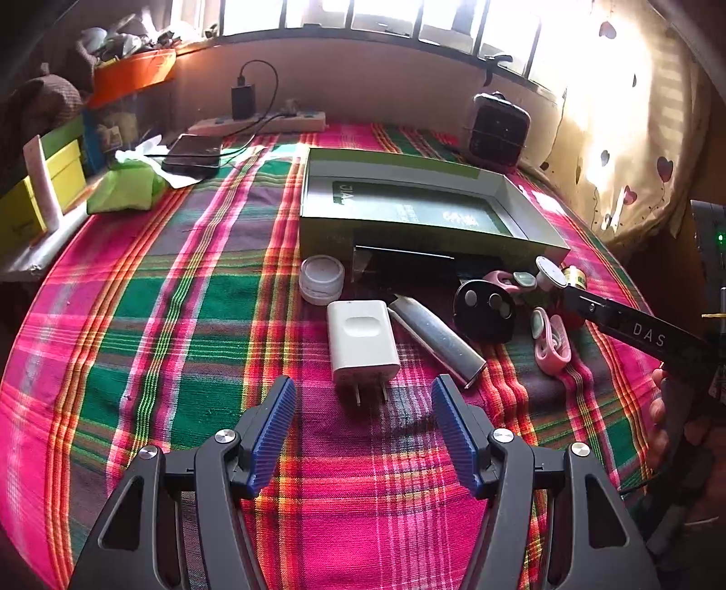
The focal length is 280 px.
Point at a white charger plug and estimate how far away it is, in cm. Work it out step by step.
Position in the image: (361, 341)
Edge pixels: (330, 355), (396, 346)
Span in pixels = √((396 − 330)² + (355 − 346)²) = 67 px
Physical span ≈ 3.3 cm
Depth = focal length × physical span ÷ span in pixels = 280 × 3.3 ÷ 67 = 13.8 cm
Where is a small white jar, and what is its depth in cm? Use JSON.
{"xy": [321, 279], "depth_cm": 16.0}
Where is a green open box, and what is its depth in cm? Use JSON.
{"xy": [421, 209], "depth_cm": 26.2}
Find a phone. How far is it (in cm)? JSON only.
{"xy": [193, 154], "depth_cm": 25.9}
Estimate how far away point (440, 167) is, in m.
0.29
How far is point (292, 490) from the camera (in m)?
0.10
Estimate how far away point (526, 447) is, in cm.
6.6
